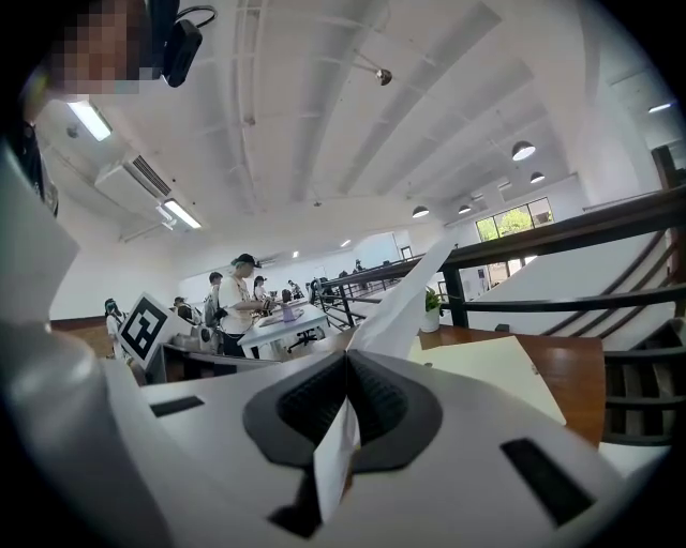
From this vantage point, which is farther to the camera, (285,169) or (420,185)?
(420,185)

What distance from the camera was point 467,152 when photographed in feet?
10.178

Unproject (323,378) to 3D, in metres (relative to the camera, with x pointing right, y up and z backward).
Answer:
(-0.013, -0.059, -0.080)

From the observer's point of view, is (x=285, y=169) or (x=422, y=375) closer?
(x=422, y=375)

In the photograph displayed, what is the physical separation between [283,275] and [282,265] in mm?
288

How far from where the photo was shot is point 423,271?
0.125 metres

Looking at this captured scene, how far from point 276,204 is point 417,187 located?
442.6 centimetres

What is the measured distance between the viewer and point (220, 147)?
5.806 feet

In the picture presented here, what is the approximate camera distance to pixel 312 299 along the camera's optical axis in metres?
2.594

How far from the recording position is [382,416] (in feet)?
0.220

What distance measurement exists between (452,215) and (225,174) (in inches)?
273.59

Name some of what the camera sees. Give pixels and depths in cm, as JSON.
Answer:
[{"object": "sheet", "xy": [401, 299], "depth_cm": 12.3}]

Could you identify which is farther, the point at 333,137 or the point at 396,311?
the point at 333,137

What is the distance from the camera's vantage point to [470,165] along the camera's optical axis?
141.46 inches

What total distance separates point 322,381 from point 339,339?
777mm

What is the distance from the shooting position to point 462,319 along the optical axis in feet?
1.906

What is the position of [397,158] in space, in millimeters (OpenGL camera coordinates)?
(1228, 2785, -3447)

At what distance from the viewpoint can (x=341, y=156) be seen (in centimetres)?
308.1
